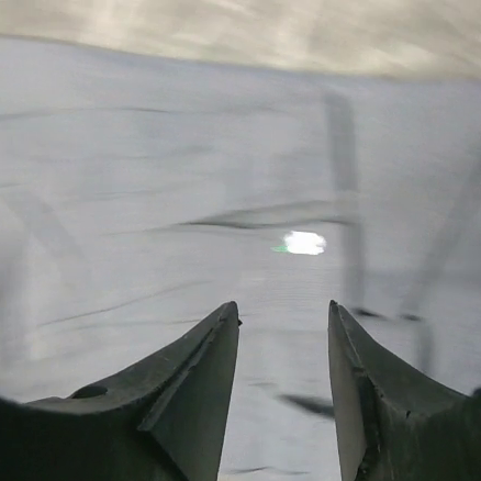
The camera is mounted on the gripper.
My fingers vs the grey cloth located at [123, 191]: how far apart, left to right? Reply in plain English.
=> With respect to the gripper tips, the lateral displacement of the grey cloth located at [123, 191] is 0.094 m to the left.
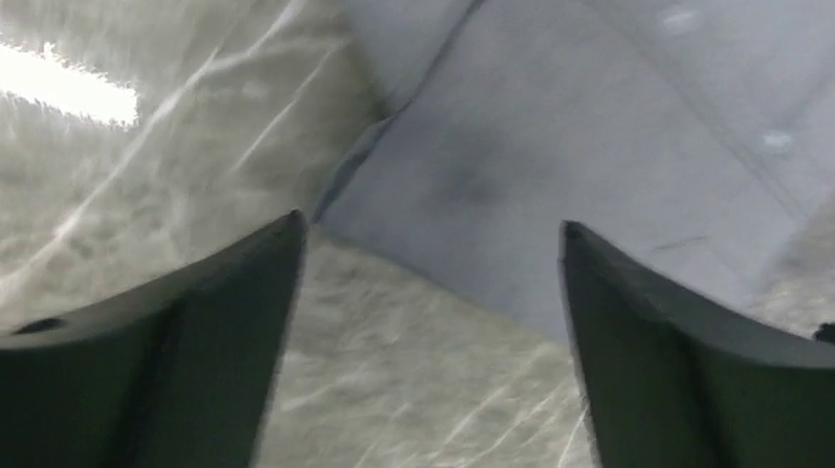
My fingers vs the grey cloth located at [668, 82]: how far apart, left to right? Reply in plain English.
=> With respect to the gripper tips, the lateral displacement of the grey cloth located at [668, 82] is 0.088 m to the right.
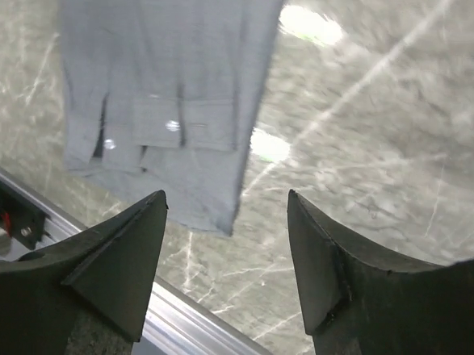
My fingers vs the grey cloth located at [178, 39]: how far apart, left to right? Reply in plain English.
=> With respect to the gripper tips, the lateral displacement of the grey cloth located at [178, 39] is 0.050 m to the left.
